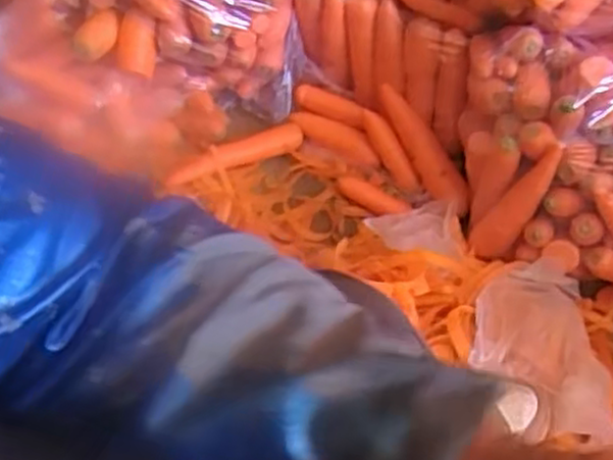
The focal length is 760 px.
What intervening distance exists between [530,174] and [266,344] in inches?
30.02

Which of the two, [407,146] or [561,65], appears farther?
[407,146]

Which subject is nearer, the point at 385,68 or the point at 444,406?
the point at 444,406

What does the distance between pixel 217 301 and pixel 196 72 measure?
94.1cm

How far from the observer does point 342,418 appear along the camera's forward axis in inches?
11.28

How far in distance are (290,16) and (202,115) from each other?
0.21 metres

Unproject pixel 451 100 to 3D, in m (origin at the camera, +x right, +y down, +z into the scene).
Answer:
(0.222, -0.198, 1.147)

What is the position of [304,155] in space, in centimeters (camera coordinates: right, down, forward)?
(-0.3, -12.0, 121.9)

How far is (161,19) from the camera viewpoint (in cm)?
108.8

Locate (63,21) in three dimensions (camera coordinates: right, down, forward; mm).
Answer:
(-357, -307, 1124)

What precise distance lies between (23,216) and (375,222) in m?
0.80

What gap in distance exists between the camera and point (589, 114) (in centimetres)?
93.9

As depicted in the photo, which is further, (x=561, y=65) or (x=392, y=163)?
(x=392, y=163)

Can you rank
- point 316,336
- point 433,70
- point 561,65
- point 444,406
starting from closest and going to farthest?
1. point 444,406
2. point 316,336
3. point 561,65
4. point 433,70

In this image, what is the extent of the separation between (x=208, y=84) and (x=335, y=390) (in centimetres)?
102.2

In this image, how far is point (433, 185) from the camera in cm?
117.9

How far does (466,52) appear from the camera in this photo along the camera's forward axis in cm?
113.3

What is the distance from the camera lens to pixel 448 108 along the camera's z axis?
115.7 cm

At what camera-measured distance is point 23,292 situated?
12.00 inches

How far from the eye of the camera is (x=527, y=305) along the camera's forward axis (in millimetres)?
1022

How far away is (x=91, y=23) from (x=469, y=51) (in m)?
0.56

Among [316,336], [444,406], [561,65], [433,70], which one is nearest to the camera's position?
[444,406]

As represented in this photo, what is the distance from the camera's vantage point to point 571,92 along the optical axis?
3.085 feet
